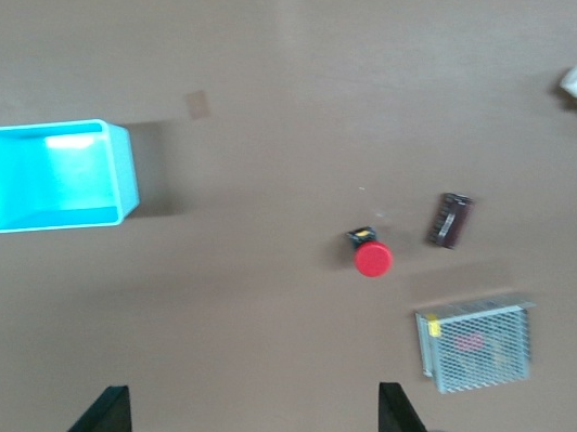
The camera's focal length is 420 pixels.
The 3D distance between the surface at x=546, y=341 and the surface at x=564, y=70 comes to 13 inches.
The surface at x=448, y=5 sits 18 inches from the camera.
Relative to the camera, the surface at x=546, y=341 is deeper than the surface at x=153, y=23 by 3 inches.
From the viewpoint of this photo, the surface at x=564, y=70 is 18 inches away.
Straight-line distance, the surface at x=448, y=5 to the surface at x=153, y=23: 12 inches.
